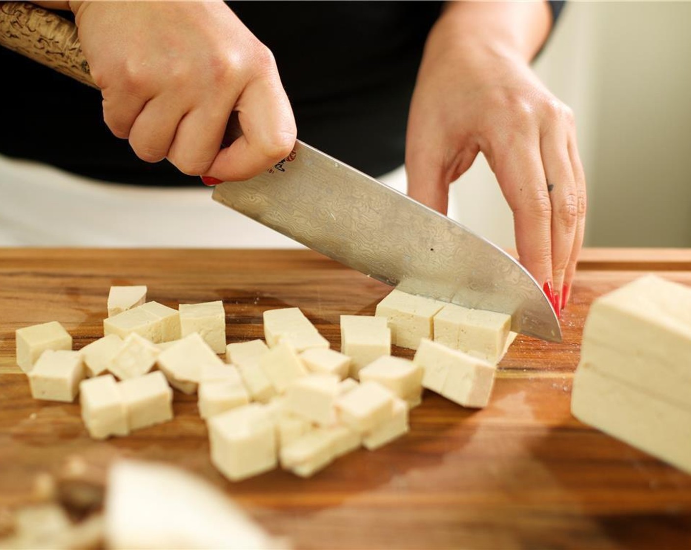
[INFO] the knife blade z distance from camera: 483 mm
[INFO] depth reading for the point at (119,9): 441 mm
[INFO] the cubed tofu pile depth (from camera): 426 mm
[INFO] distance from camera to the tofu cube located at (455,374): 428 mm
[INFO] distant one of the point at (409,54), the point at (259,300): the point at (409,54)
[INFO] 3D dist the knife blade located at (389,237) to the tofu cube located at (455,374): 84 mm
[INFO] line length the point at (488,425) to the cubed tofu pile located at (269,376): 92 mm
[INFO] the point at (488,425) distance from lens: 423 mm
